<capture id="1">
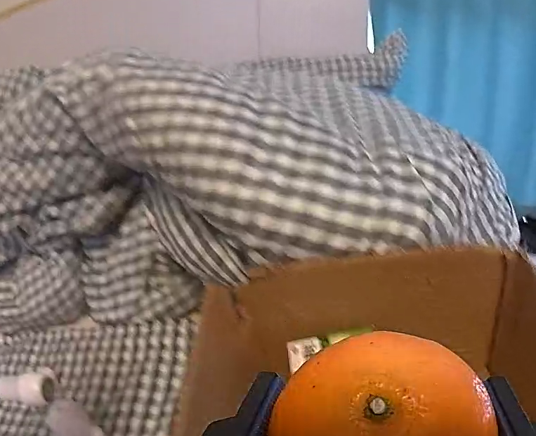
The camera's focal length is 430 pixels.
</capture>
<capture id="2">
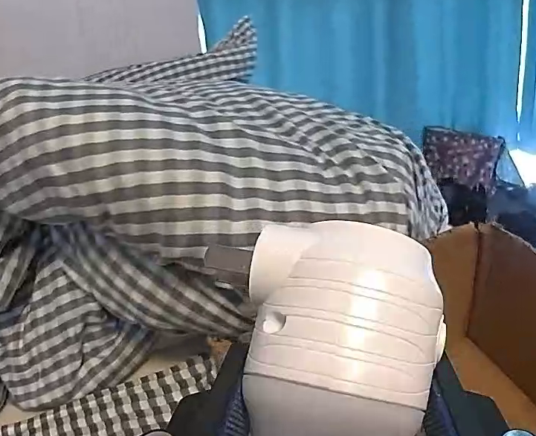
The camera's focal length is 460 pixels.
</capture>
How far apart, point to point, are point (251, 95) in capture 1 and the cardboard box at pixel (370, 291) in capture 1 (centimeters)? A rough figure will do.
21 cm
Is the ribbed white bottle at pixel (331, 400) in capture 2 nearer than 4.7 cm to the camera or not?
No
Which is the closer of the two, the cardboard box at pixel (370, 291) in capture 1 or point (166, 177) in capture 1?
The cardboard box at pixel (370, 291) in capture 1
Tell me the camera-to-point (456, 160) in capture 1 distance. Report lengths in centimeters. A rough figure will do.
38 cm
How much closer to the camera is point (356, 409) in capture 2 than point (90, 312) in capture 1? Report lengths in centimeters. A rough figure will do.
50 cm
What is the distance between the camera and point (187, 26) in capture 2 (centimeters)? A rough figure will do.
123 cm
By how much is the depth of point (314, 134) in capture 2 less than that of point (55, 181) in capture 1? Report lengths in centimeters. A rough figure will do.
9 cm
